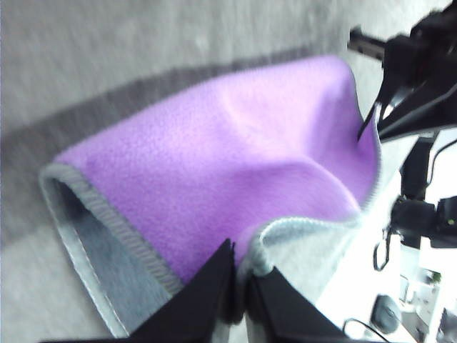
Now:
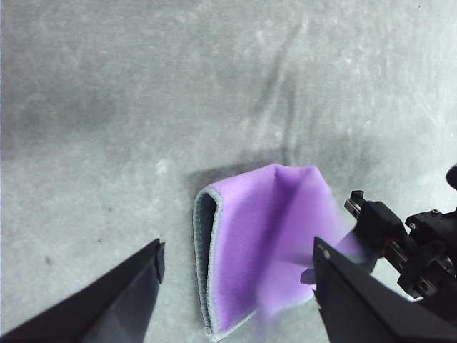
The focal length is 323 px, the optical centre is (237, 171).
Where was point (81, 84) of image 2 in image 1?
out of view
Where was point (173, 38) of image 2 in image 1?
out of view
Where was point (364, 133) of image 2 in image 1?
[329, 16]
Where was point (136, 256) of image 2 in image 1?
on the gripper
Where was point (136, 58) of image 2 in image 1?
out of view
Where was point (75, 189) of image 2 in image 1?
out of view
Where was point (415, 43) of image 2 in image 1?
out of view
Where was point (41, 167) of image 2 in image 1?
out of view
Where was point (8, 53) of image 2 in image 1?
out of view
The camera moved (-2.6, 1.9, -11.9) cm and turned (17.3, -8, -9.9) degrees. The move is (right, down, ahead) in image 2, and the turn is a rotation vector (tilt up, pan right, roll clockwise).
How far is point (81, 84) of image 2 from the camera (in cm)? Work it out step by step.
Same point in image 1: out of view, so can't triangulate
Depth ≈ 19.0 cm
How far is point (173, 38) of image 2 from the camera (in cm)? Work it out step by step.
Same point in image 1: out of view, so can't triangulate
Depth ≈ 22.8 cm
